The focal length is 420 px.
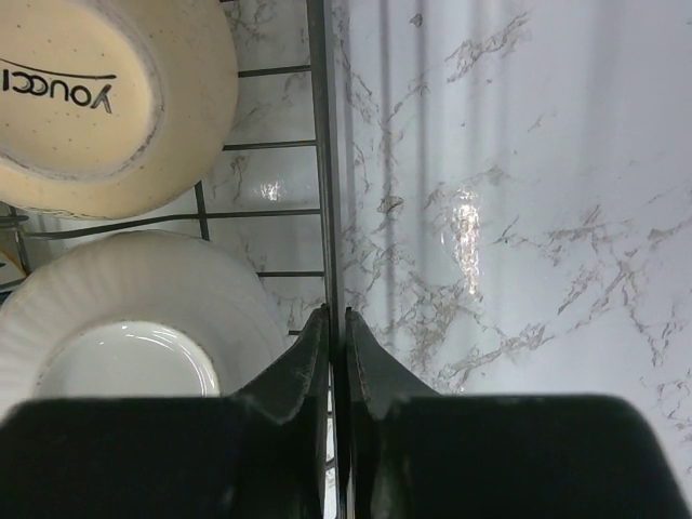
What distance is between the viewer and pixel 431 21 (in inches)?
7.26

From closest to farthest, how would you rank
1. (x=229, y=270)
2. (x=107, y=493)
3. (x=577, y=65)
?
(x=107, y=493) < (x=229, y=270) < (x=577, y=65)

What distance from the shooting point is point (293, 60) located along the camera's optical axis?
7.80 inches

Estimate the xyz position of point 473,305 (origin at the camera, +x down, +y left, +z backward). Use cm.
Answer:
(2.3, -6.5, -21.3)

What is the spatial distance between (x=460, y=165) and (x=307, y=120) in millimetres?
76

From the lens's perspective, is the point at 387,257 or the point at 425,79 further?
the point at 387,257

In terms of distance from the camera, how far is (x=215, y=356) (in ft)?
0.44

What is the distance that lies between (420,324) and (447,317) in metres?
0.01

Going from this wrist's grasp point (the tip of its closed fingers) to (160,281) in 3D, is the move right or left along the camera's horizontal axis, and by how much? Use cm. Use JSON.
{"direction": "left", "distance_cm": 6.0}

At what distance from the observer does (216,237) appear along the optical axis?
22.7 centimetres

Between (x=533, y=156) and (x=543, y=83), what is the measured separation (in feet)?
0.10

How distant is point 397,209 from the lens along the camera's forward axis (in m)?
0.21

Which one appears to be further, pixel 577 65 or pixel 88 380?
pixel 577 65

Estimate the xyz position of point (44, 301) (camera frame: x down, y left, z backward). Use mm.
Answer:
(14, 100, -140)

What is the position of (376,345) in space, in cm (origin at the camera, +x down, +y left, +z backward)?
(2.2, -0.8, -10.8)

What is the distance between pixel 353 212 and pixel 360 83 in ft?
0.20

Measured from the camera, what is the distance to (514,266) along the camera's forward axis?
0.20m

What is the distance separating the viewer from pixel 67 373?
0.399ft

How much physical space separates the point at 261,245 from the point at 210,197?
3.7 cm

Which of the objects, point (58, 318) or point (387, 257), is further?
point (387, 257)

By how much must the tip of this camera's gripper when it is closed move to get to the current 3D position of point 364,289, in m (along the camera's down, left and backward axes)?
(-0.006, -0.013, -0.071)

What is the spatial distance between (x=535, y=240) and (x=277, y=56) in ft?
0.49

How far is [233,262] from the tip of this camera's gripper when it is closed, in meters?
0.05

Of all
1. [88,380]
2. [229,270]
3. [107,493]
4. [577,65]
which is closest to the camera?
[107,493]

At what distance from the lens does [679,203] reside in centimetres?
18.6

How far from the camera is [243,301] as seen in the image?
6.12 inches

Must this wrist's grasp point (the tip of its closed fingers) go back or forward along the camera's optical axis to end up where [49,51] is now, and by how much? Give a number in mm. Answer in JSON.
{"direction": "back", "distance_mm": 57}
